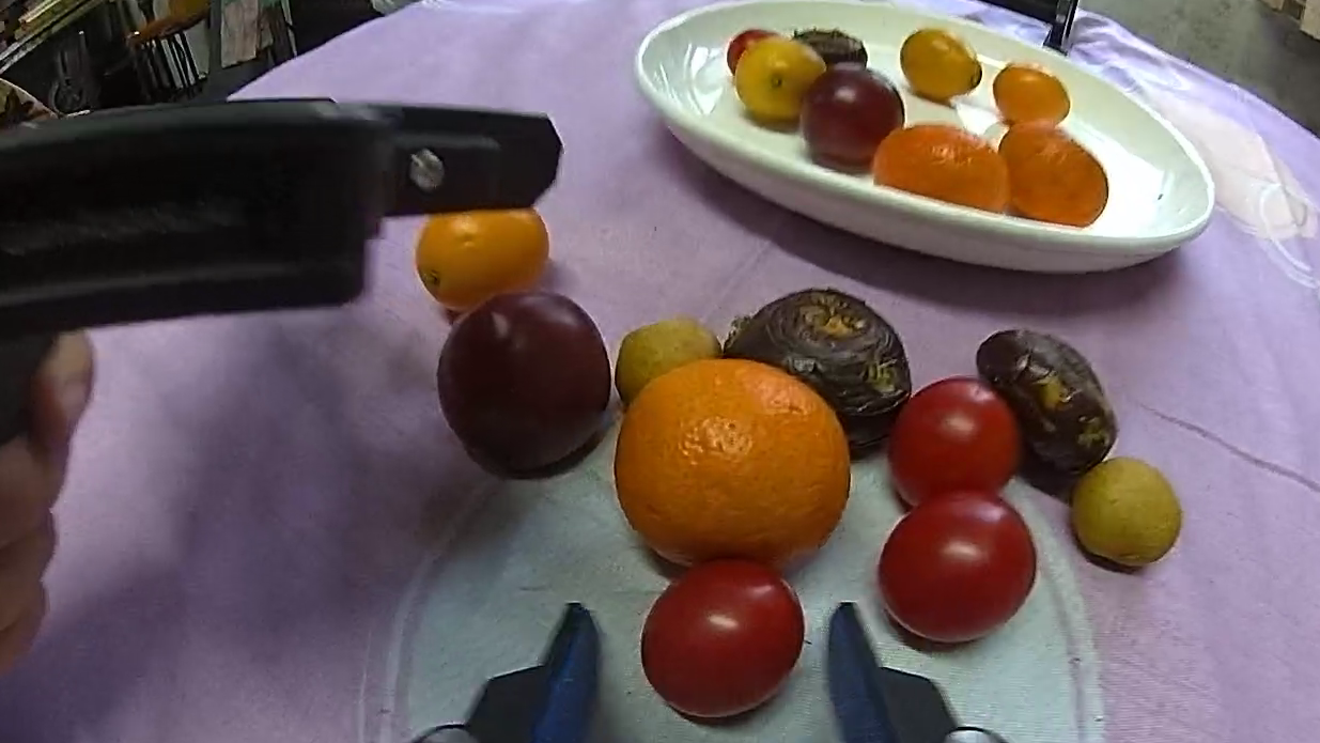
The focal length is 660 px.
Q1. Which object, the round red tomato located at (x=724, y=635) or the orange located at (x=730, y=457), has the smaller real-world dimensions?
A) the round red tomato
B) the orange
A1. A) the round red tomato

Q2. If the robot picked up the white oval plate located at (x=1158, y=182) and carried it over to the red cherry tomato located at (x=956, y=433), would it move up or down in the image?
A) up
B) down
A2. B) down

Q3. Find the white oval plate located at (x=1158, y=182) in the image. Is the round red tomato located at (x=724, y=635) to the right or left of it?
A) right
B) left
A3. B) left

